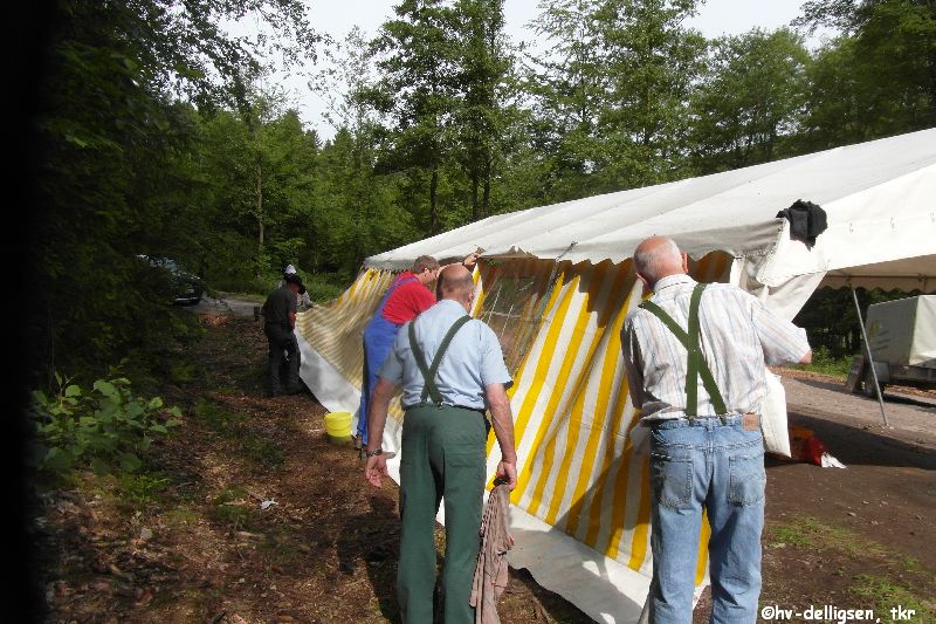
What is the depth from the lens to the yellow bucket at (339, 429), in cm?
681.6
